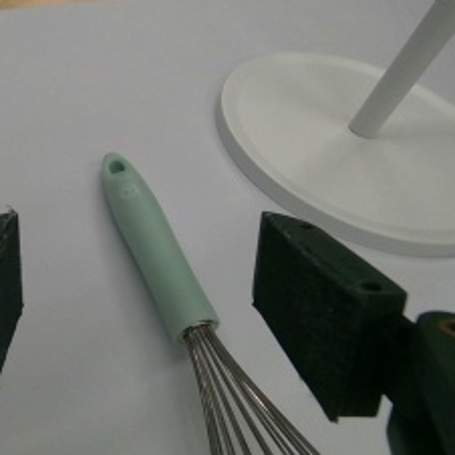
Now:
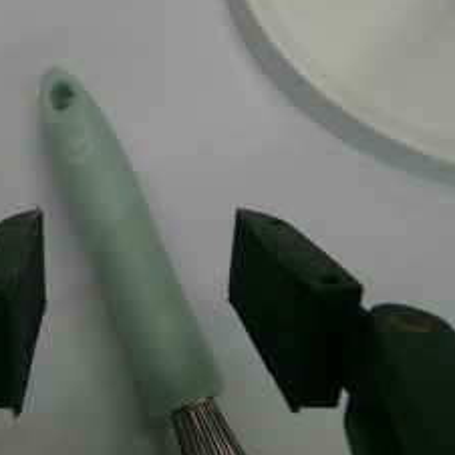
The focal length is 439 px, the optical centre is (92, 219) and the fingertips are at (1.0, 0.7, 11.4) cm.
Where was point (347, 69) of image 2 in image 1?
[295, 174]
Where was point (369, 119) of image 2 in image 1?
[311, 202]
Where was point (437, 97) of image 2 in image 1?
[353, 195]
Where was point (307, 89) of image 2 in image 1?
[271, 183]
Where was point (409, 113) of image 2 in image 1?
[337, 202]
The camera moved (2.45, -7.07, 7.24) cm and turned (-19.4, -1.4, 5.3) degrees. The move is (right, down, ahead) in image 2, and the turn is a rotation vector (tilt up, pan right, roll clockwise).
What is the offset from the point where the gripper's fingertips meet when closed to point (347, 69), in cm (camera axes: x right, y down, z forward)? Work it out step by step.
In image 1: (295, 174)
Lens distortion: small
Without the rotation = (295, 174) rotated by (19.4, 1.4, -5.3) degrees = (318, -12)
Disparity in y = -12 − 69 = -81 px
Pixels from centre = -12 − 219 = -231 px
Depth = (focal length × move down − pixels from centre × move ahead) / disparity = (439 × (-7.07) − (-231) × 7.24) / (-81) = (-3103.73 − (-1672.44)) / (-81) = -1431.29 / (-81) = 17.7 cm
Right of the camera = (x − centre x) × depth / focal length = (347 − 92) × 17.7 / 439 = 10.3 cm
Down from the camera = (y − centre y) × depth / focal length = (69 − 219) × 17.7 / 439 = -6.0 cm
From the fingertips = (right, down, depth) − fingertips = (10.3, -6.0, 17.7) − (1.0, 0.7, 11.4) = (9.3, -6.7, 6.3) cm
Between the fingers? no
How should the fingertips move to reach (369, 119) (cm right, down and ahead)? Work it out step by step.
In image 1: (311, 202)
Lens distortion: small
Without the rotation = (311, 202) rotated by (19.4, 1.4, -5.3) degrees = (334, 20)
Disparity in y = 20 − 119 = -99 px
Pixels from centre = 20 − 219 = -199 px
Depth = (focal length × move down − pixels from centre × move ahead) / disparity = (439 × (-7.07) − (-199) × 7.24) / (-99) = (-3103.73 − (-1440.76)) / (-99) = -1662.97 / (-99) = 16.8 cm
Right of the camera = (x − centre x) × depth / focal length = (369 − 92) × 16.8 / 439 = 10.6 cm
Down from the camera = (y − centre y) × depth / focal length = (119 − 219) × 16.8 / 439 = -3.8 cm
From the fingertips = (right, down, depth) − fingertips = (10.6, -3.8, 16.8) − (1.0, 0.7, 11.4) = (9.6, -4.5, 5.4) cm
Between the fingers? no
